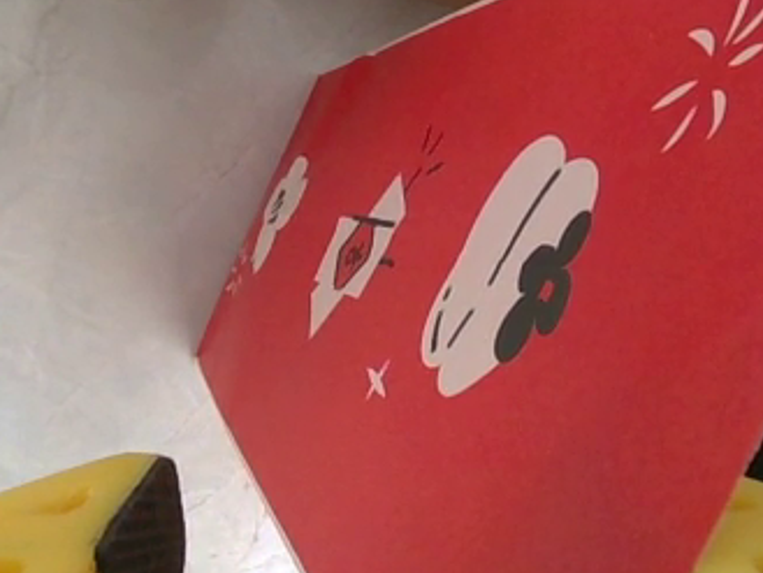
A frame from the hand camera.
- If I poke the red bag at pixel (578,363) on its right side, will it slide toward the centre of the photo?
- Yes
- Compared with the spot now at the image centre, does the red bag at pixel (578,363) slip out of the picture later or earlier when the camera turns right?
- Later
